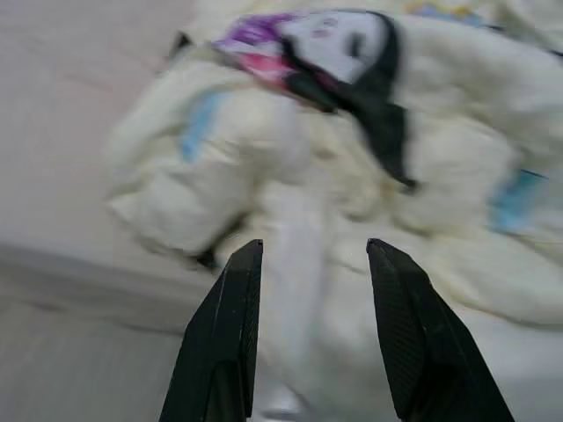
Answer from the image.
For the point at <267, 135> and the point at <193, 389>, whose distance to the camera is larger?
=> point at <267, 135>
For the point at <488, 47> and the point at <303, 18>, whose distance to the camera is larger?
=> point at <303, 18>
Check whether the distance from the camera to the point at <169, 204> exceeds 70 centimeters. Yes or no?
=> no
The point at <404, 168> — depth? Use cm. Digits only.
=> 31.5
Could you tell me how far apart the point at <488, 47> and the point at <267, 135> really are? Use cm. Digits only.
=> 17.8
Depth estimate for the point at <527, 157>, please. Use cm. Digits only.
=> 28.2
